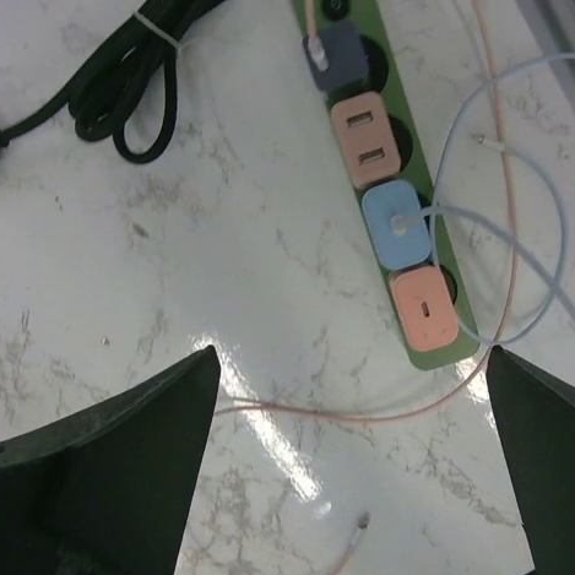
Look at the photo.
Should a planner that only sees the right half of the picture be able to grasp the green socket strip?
yes

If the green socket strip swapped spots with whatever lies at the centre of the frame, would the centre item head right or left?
right

